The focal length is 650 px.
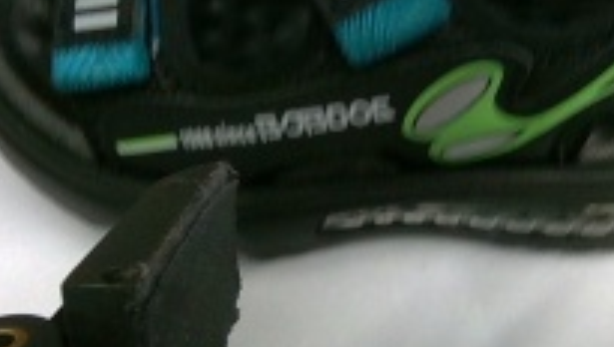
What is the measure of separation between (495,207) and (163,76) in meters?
0.076

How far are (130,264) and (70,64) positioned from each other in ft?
0.244

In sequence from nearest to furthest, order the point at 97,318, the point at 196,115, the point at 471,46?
the point at 97,318 → the point at 471,46 → the point at 196,115

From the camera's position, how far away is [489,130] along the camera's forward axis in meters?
0.124

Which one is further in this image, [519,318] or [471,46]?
[519,318]

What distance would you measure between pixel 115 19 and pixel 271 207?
0.050m

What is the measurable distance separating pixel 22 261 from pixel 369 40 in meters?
0.110

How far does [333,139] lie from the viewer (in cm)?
12.7

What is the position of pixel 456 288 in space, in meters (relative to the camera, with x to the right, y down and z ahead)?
(0.037, 0.029, 0.159)

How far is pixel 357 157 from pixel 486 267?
0.050 m

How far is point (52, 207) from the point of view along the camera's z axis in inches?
6.89

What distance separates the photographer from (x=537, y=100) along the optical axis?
0.117 metres

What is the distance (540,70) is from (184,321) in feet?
0.245

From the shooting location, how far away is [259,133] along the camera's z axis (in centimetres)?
12.9

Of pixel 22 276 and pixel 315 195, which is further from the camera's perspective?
pixel 22 276

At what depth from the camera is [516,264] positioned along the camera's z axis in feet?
0.525

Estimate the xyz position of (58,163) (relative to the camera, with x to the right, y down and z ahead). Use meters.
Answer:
(-0.052, -0.002, 0.146)

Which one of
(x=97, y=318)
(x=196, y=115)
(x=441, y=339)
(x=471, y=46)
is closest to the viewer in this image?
(x=97, y=318)

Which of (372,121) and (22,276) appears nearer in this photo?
(372,121)

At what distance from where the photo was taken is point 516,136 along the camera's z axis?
0.126 metres

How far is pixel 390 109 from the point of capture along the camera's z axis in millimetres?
120

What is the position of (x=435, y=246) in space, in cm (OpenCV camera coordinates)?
(3.3, 1.9, 16.4)

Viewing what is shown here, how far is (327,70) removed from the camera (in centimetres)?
11.9
